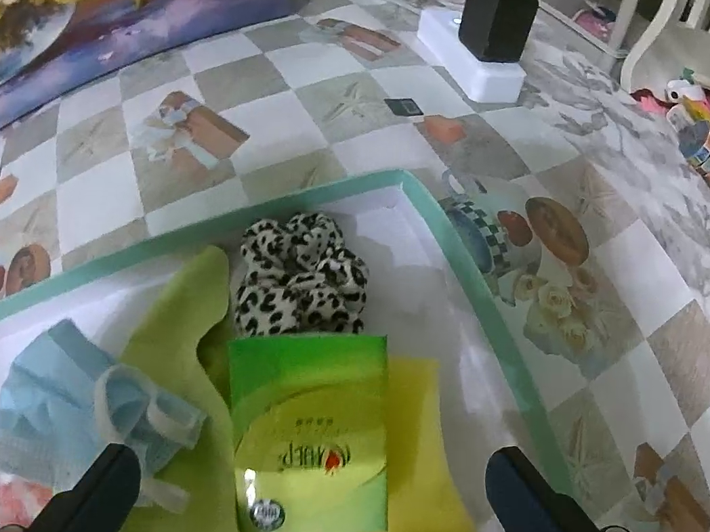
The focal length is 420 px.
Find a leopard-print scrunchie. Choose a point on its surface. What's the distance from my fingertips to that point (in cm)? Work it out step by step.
Where the fingertips would meet: pixel (312, 439), depth ~ 12.9 cm
Leopard-print scrunchie: pixel (301, 274), depth ~ 18.0 cm
Ahead = object depth - fingertip depth = 18.0 - 12.9 = 5.1 cm
Right of the fingertips ~ -0.4 cm
Down from the fingertips ~ -5.9 cm
Straight-line distance = sqrt(ahead**2 + right**2 + down**2) = sqrt(5.1**2 + (-0.4)**2 + (-5.9)**2) = 7.8 cm
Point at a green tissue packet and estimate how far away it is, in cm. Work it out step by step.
Location: (312, 437)
Opposite edges: (234, 440), (387, 433)
Size in the image = sqrt((387 - 234)**2 + (440 - 433)**2) = 153 px
Physical size ~ 4.5 cm
Depth = focal length * physical size / size in the image = 420 * 4.5 / 153 = 12.4 cm
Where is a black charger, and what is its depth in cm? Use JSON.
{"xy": [494, 14], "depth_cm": 21.1}
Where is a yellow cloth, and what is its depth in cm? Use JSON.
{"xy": [404, 498], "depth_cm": 14.0}
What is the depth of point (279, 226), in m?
0.191
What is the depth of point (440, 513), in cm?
13.7
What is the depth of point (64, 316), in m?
0.211
